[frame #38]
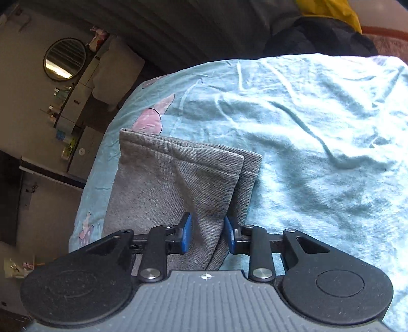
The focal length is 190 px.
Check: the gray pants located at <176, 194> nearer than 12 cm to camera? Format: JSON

{"result": false}

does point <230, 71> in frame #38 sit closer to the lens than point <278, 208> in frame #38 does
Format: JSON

{"result": false}

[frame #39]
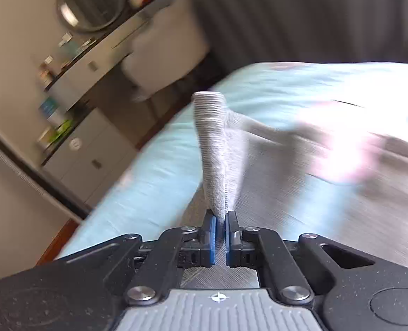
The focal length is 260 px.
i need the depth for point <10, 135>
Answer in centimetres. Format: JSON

{"result_cm": 120.9}

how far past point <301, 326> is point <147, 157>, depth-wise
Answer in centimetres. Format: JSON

{"result_cm": 38.4}

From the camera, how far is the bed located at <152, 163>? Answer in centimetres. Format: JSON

{"result_cm": 40.3}

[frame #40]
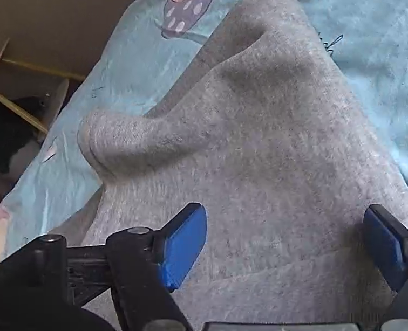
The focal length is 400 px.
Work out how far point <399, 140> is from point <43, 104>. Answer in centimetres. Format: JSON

{"result_cm": 224.9}

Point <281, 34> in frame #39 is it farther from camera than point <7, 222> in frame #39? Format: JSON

{"result": false}

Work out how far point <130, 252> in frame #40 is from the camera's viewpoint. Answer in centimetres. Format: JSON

{"result_cm": 9.2}

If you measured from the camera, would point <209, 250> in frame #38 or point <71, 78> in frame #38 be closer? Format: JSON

{"result": "point <209, 250> in frame #38"}

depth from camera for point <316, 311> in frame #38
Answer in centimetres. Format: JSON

{"result_cm": 3.6}

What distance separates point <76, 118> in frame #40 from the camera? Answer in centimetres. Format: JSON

{"result_cm": 67.4}

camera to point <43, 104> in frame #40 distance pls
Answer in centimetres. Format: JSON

{"result_cm": 216.4}

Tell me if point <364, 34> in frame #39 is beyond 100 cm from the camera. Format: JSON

{"result": false}

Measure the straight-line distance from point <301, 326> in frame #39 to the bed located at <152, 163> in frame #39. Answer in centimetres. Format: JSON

{"result_cm": 37.4}

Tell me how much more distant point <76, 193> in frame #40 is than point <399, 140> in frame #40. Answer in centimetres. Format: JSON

{"result_cm": 36.4}

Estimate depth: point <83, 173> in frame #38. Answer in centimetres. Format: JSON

{"result_cm": 124.9}

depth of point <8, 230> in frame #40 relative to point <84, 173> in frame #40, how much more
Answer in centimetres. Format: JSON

{"result_cm": 36.8}

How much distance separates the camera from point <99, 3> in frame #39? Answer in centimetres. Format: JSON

{"result_cm": 128.8}

